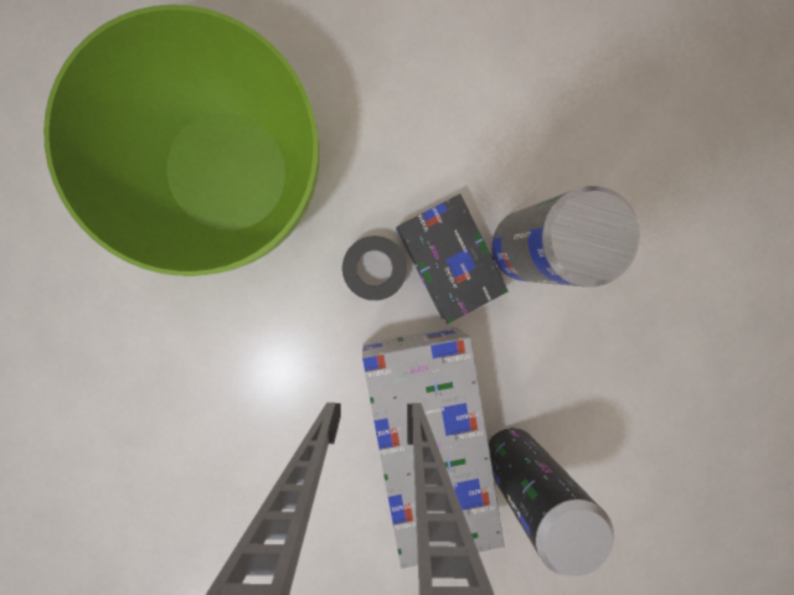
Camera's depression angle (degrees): 84 degrees
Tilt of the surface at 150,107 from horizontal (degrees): 56 degrees
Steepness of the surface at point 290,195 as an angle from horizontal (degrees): 51 degrees
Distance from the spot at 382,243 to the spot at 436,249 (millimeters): 46 mm
